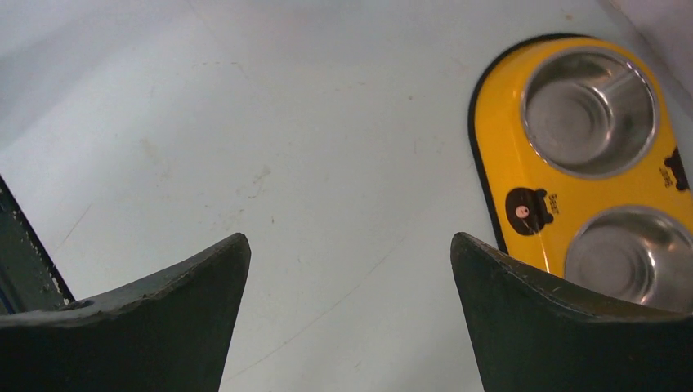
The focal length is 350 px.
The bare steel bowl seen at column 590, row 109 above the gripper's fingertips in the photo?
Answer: yes
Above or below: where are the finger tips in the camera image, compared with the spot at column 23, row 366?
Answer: above
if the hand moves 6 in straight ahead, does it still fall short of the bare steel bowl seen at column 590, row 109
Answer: yes
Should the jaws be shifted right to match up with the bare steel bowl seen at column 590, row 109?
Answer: yes
